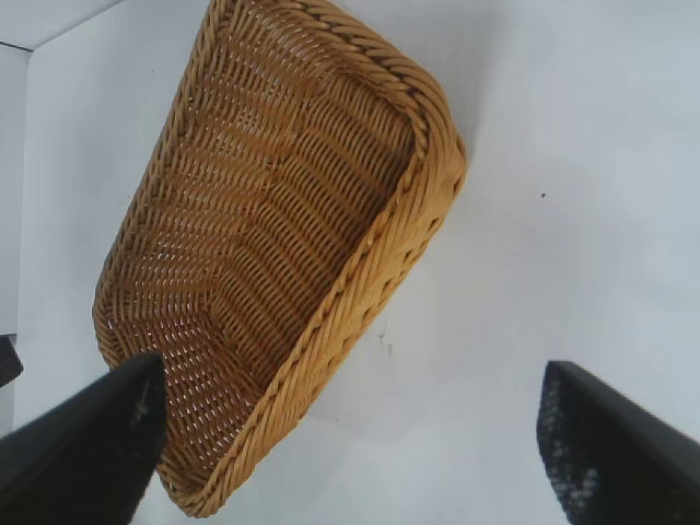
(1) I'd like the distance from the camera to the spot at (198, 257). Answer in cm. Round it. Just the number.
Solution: 42
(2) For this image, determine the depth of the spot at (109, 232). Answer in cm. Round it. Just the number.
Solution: 54
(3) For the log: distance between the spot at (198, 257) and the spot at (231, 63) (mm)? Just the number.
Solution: 143
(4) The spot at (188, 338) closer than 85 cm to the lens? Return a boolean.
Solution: True
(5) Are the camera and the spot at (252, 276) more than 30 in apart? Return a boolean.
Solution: False
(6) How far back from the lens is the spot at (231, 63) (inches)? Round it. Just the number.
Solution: 14
